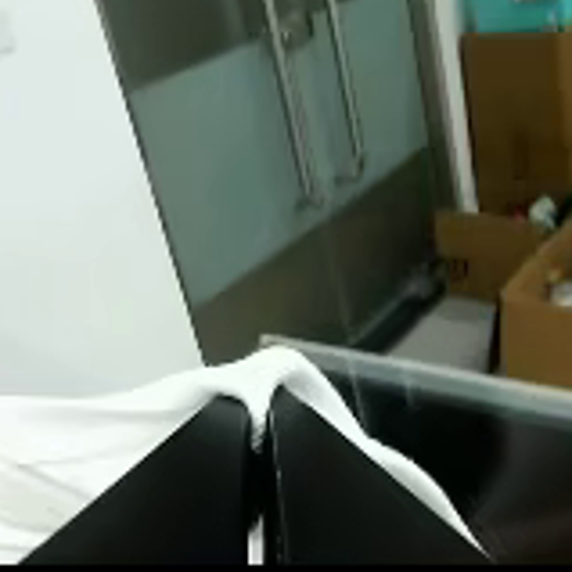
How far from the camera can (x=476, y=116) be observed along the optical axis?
1.87 m

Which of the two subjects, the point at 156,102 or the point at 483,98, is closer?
the point at 156,102

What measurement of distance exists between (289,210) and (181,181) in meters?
0.28

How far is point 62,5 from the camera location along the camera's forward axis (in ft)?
3.58

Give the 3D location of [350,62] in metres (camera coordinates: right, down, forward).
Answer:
(0.128, -0.442, 1.653)

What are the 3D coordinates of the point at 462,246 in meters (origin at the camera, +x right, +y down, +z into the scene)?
(0.390, -0.087, 1.847)

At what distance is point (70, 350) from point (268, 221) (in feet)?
1.71

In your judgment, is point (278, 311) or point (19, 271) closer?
point (19, 271)

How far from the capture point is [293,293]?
5.449 feet

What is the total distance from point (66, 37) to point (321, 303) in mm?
815

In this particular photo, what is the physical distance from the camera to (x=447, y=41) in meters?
1.78

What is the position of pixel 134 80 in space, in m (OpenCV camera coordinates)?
(-0.236, -0.320, 1.285)

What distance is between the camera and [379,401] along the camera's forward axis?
3.666 ft

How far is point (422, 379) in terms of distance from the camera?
1054mm

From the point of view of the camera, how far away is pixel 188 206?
1418 mm

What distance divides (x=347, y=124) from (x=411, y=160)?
0.25 m

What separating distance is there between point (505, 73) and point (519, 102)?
6.8 cm

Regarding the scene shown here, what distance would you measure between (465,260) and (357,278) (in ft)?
0.83

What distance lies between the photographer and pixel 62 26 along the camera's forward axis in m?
1.09

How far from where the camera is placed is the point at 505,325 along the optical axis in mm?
1459

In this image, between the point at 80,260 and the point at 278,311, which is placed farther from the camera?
the point at 278,311
